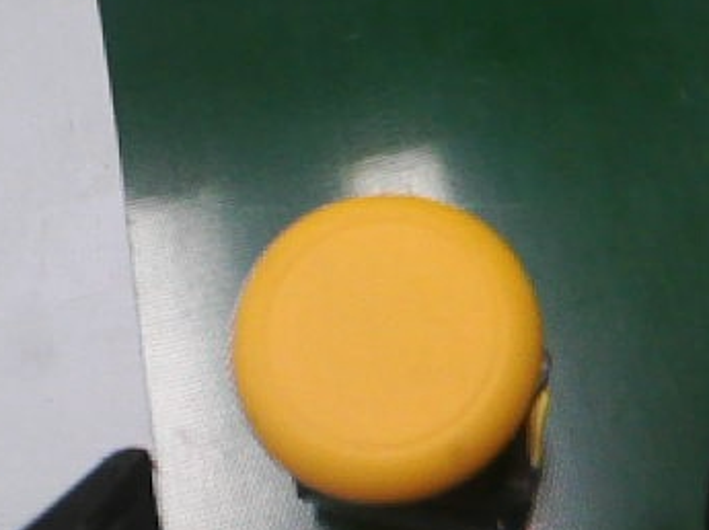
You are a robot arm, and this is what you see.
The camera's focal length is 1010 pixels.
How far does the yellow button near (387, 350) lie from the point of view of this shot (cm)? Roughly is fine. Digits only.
12

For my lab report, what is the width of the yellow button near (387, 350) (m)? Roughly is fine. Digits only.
0.04

